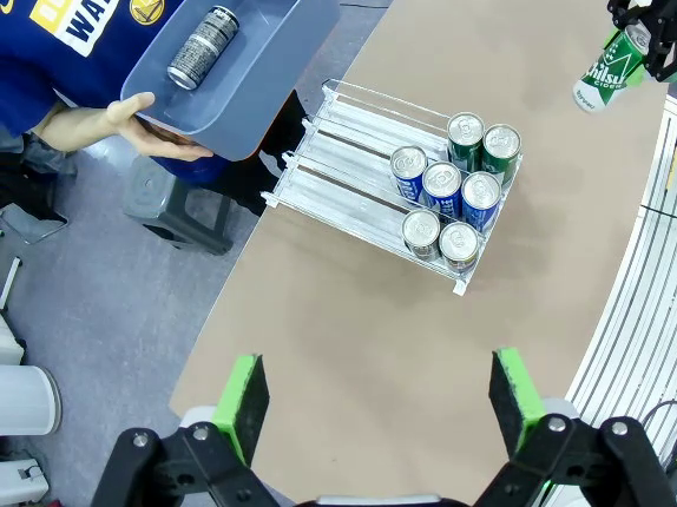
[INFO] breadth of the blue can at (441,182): 46 millimeters
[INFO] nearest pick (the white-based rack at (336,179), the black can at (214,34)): the black can
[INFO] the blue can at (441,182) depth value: 551 millimeters
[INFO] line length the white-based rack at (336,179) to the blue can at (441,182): 240 millimeters
